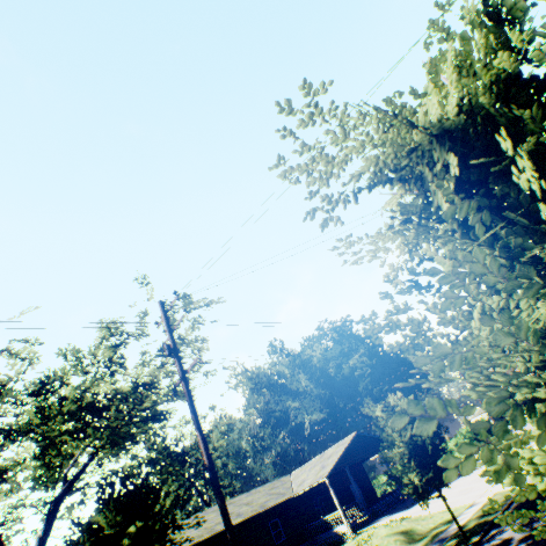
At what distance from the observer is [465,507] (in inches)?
780

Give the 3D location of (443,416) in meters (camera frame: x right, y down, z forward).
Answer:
(0.82, 0.69, 1.69)

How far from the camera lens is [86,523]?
871 cm

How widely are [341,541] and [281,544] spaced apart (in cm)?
472

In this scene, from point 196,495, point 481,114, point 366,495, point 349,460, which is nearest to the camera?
point 481,114

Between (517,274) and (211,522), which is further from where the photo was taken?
(211,522)

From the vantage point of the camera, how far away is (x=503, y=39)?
2.36 m

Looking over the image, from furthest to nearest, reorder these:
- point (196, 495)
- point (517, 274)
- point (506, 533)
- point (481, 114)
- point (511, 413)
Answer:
1. point (196, 495)
2. point (506, 533)
3. point (481, 114)
4. point (517, 274)
5. point (511, 413)

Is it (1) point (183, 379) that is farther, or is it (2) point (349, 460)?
(2) point (349, 460)

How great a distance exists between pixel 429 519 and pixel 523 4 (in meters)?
25.8

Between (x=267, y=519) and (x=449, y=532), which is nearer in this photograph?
(x=449, y=532)

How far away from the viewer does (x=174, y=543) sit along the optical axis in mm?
8113

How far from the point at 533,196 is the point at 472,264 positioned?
912mm

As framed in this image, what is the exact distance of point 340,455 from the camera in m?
29.3

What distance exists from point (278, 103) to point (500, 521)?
10.4ft

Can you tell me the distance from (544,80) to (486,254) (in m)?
1.44

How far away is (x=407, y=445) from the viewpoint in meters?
15.1

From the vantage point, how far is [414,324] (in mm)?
2901

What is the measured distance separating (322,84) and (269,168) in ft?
2.20

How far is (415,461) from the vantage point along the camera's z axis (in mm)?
14362

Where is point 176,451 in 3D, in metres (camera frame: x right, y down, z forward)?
(-15.26, 28.93, 59.76)

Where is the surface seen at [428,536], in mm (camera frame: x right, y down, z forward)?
(8060, 13635, 17922)

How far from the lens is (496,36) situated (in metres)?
2.40
